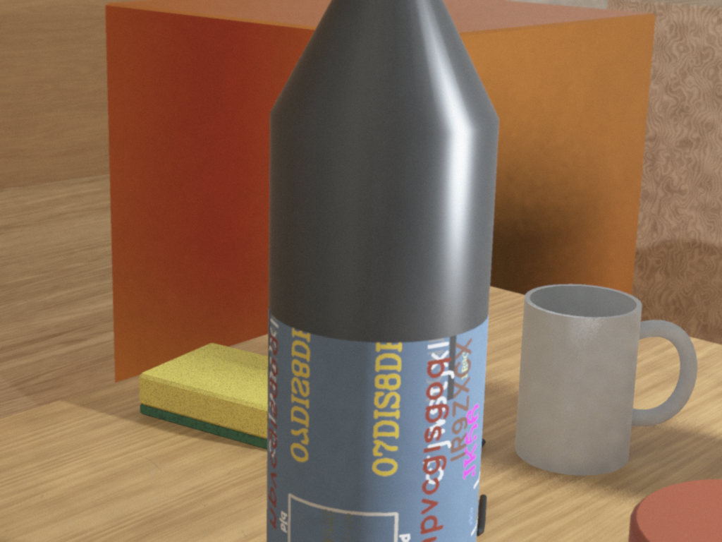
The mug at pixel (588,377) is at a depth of 29.1 inches.
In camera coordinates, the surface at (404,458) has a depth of 20.0 inches.
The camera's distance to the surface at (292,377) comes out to 20.2 inches.
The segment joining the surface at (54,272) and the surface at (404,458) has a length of 113.8 inches.
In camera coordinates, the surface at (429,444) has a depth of 20.1 inches.
